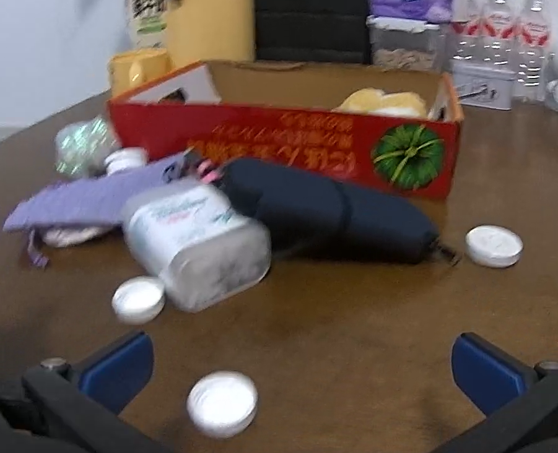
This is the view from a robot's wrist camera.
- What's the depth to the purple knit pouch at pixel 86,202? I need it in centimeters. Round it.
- 33 centimeters.
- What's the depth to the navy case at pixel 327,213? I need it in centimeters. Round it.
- 27 centimeters.
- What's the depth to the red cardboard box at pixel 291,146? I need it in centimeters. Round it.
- 39 centimeters.
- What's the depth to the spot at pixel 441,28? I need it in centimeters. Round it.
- 63 centimeters.
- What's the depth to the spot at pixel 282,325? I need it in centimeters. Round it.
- 25 centimeters.
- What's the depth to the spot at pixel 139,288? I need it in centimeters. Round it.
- 27 centimeters.
